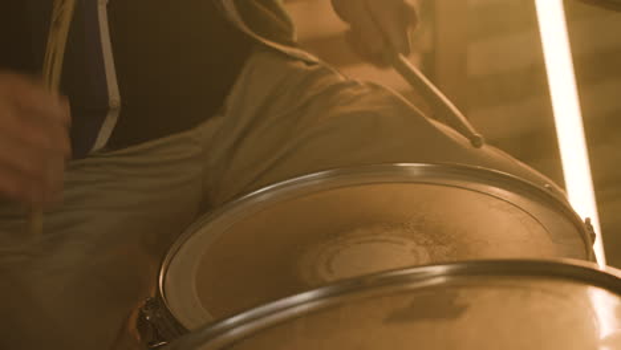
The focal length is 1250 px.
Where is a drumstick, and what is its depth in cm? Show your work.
Pixel: (434, 96)
Endpoints: (388, 52), (482, 145)
Apparent size = √((482 − 388)² + (145 − 52)²) = 132 px
True size ≈ 12.4 cm
Distance from the camera = focal length × true size ÷ apparent size = 1250 × 12.4 ÷ 132 = 117.4 cm
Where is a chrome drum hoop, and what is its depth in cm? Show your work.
Pixel: (377, 175)
Endpoints: (178, 239), (560, 195)
Apparent size = √((560 − 178)² + (239 − 195)²) = 385 px
True size ≈ 33.9 cm
Distance from the camera = focal length × true size ÷ apparent size = 1250 × 33.9 ÷ 385 = 110.1 cm
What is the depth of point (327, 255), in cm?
102.8
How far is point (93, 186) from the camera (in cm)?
117.7
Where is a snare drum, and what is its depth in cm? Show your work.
Pixel: (353, 236)
Endpoints: (162, 272), (564, 200)
Apparent size = √((564 − 162)² + (272 − 200)²) = 408 px
True size ≈ 34.0 cm
Distance from the camera = focal length × true size ÷ apparent size = 1250 × 34.0 ÷ 408 = 104.2 cm
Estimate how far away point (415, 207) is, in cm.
108.1
